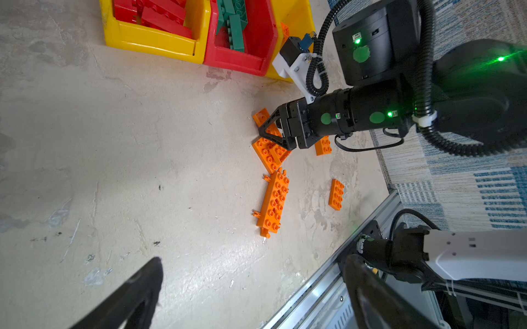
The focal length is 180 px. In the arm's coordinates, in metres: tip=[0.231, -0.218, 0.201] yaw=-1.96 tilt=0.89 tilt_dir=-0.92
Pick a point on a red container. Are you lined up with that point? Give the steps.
Red container: pixel (251, 62)
Going straight down, the gripper lands at: (175, 234)
Gap right in the picture ≈ 0.090 m
Gap up in the picture ≈ 0.265 m
Picture right, in the arm's axes = (cos(yaw), sin(yaw)) = (cos(-1.96), sin(-1.96)) = (-0.379, -0.925)
Picture up, in the arm's axes = (-sin(yaw), cos(yaw)) = (0.925, -0.379)
Move = gap right * picture right + gap up * picture up = 0.090 * (-0.379, -0.925) + 0.265 * (0.925, -0.379) = (0.211, -0.184) m
New position = tip + move = (0.231, -0.218) + (0.211, -0.184) = (0.442, -0.402) m
Length of the move = sqrt(0.211^2 + (-0.184)^2) = 0.280 m
Lined up (within 0.02 m)? 0.280 >= 0.02, so no
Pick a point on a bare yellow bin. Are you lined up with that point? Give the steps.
Bare yellow bin: pixel (125, 36)
Going straight down, the gripper lands at: (175, 234)
Gap right in the picture ≈ -0.089 m
Gap up in the picture ≈ 0.219 m
Picture right, in the arm's axes = (cos(yaw), sin(yaw)) = (cos(-1.96), sin(-1.96)) = (-0.379, -0.925)
Picture up, in the arm's axes = (-sin(yaw), cos(yaw)) = (0.925, -0.379)
Move = gap right * picture right + gap up * picture up = -0.089 * (-0.379, -0.925) + 0.219 * (0.925, -0.379) = (0.236, -0.001) m
New position = tip + move = (0.231, -0.218) + (0.236, -0.001) = (0.467, -0.219) m
Length of the move = sqrt(0.236^2 + (-0.001)^2) = 0.236 m
Lined up (within 0.02 m)? 0.236 >= 0.02, so no
